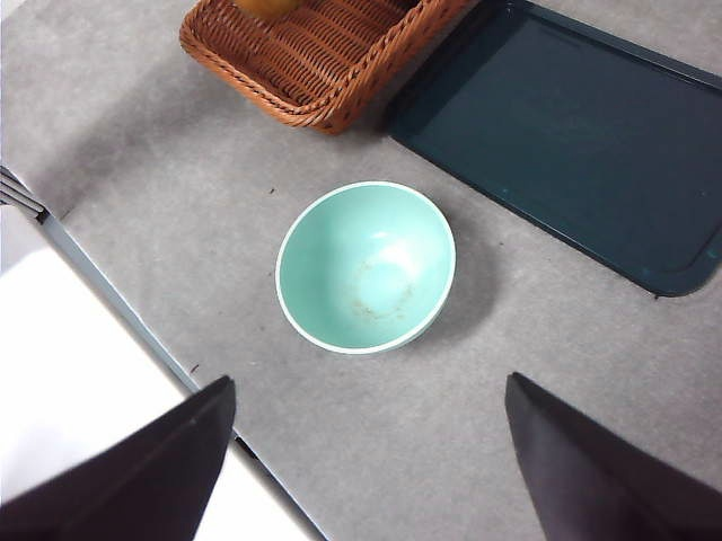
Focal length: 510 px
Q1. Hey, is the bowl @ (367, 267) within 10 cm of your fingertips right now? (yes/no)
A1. No.

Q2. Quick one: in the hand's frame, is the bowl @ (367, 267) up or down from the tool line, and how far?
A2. 6.6 cm down.

